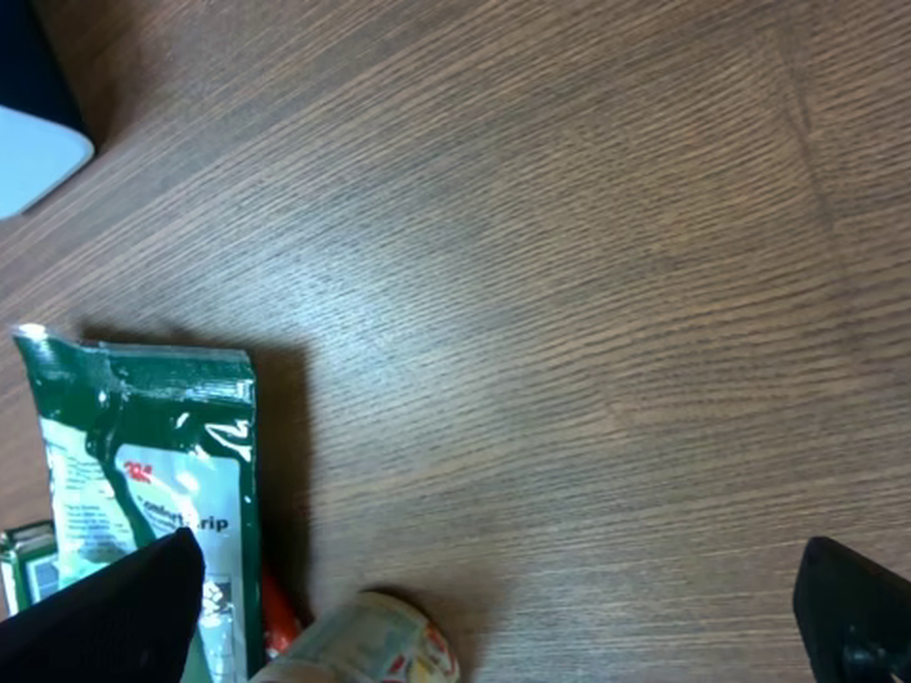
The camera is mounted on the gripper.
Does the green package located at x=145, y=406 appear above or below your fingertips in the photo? The green package located at x=145, y=406 appears above the fingertips in the photo.
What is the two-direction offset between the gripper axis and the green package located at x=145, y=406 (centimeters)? Shift 14.4 cm left and 5.6 cm down.
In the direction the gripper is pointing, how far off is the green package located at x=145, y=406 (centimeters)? Estimated 14.1 cm.
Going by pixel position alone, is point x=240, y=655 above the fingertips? No.
